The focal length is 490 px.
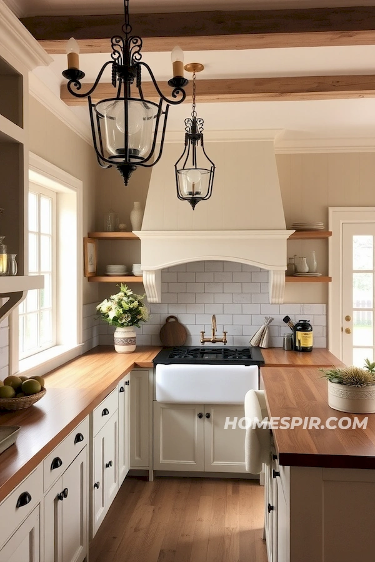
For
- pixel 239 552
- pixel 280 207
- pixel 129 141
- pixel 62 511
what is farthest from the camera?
pixel 280 207

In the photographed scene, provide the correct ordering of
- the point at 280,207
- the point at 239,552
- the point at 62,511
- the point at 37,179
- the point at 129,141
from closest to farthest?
the point at 129,141, the point at 62,511, the point at 239,552, the point at 37,179, the point at 280,207

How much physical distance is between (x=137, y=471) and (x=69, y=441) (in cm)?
184

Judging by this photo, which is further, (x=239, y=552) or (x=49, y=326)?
(x=49, y=326)

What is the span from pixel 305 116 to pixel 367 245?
1.37 m

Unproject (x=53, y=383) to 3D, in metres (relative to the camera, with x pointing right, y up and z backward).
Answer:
(-0.83, -0.63, -3.02)

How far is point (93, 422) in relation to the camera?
2.70m

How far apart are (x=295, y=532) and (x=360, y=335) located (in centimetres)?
319

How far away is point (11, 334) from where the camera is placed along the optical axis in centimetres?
275

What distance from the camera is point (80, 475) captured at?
248 cm

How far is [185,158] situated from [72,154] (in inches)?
38.0

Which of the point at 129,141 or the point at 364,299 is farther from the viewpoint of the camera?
the point at 364,299

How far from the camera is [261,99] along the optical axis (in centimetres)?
330

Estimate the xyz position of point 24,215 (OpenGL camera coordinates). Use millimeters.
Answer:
(-743, 298, -2227)

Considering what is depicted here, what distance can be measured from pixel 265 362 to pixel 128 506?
1.42 m

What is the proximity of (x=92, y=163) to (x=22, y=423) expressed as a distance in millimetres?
2880

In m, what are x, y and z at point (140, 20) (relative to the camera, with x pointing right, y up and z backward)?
(-0.23, 1.30, -2.44)

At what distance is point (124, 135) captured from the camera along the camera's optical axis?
1.35 m

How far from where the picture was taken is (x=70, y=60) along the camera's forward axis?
1442 millimetres

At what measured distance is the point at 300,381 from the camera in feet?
9.06

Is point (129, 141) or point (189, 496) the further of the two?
point (189, 496)

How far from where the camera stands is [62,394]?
2.71 m

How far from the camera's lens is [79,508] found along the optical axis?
2.45 meters
